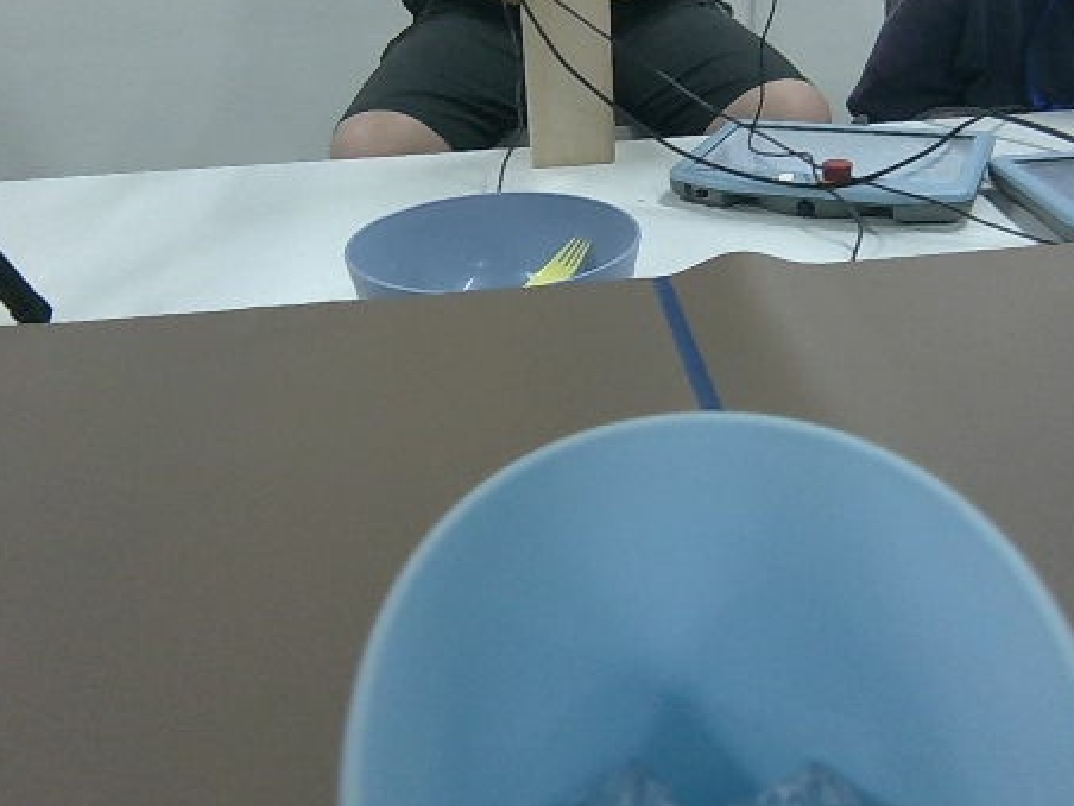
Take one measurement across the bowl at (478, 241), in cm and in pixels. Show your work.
Physical span ≈ 19.8 cm
Edge pixels: (344, 253), (638, 229)
Apparent span = √((638 - 344)² + (253 - 229)²) = 295 px
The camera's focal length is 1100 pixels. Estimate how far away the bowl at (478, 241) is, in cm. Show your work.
Depth = focal length × physical span / apparent span = 1100 × 19.8 / 295 = 73.8 cm
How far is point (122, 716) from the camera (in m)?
0.340
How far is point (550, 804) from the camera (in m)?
0.232
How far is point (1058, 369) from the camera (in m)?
0.527
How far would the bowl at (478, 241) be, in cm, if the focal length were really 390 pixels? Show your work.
Depth = focal length × physical span / apparent span = 390 × 19.8 / 295 = 26.2 cm
